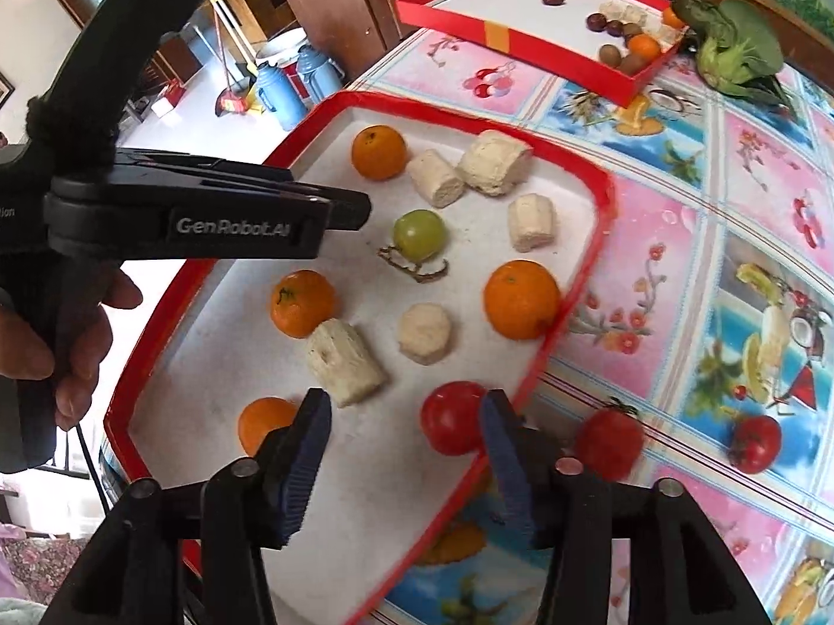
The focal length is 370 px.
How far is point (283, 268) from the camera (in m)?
0.22
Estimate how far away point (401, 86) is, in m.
0.27
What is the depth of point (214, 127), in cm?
184.9
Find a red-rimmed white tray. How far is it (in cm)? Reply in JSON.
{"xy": [211, 351], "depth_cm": 20.9}
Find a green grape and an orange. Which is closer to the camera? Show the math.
Green grape: at (418, 231), depth: about 18.0 cm
Orange: at (520, 295), depth: about 14.9 cm
Comparison: 14.9 < 18.0
Closer to the camera: orange
